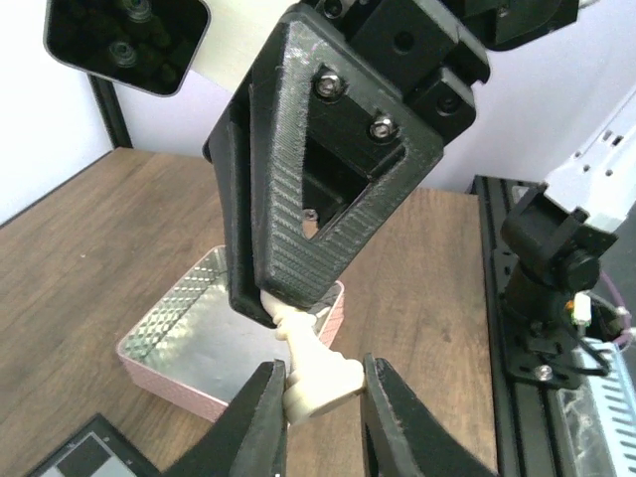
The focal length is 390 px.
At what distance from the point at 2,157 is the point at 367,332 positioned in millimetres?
627

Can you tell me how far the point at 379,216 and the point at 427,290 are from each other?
39.9 cm

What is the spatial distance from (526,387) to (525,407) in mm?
23

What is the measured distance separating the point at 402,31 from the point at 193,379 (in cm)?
36.9

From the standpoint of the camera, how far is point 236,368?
0.397 meters

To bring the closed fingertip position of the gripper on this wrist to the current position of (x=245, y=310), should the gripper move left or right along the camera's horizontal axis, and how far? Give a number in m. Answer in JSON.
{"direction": "left", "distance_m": 0.020}

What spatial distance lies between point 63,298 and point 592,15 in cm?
78.2

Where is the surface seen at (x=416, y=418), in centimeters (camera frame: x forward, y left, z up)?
(6.3, -1.5, -2.9)

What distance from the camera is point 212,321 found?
442 millimetres

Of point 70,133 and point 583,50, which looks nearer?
point 583,50

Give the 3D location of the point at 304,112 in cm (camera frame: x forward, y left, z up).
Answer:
(10.4, 0.5, 3.4)

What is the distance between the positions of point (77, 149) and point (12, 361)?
0.478m

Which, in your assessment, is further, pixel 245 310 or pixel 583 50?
pixel 583 50

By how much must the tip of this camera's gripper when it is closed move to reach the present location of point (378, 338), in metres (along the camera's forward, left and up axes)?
(0.335, -0.061, -0.072)

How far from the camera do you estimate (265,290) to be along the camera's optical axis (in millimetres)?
89

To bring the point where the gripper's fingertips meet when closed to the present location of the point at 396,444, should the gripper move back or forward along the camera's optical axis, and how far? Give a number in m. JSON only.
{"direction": "back", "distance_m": 0.038}

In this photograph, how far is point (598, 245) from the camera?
0.349 metres

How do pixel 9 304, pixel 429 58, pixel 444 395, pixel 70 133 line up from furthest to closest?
pixel 70 133, pixel 9 304, pixel 444 395, pixel 429 58

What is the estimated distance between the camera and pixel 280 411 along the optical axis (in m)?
0.084

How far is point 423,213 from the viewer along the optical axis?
2.008 ft

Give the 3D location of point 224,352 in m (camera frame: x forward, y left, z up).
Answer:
(0.411, 0.104, -0.117)

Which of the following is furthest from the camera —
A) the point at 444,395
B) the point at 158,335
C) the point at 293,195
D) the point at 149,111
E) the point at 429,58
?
the point at 149,111

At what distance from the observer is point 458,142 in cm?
67.2

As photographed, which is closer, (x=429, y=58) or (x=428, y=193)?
(x=429, y=58)

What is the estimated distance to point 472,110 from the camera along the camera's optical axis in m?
0.126

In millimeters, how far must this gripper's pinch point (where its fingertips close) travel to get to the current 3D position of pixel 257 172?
55

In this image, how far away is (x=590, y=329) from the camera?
0.444 m
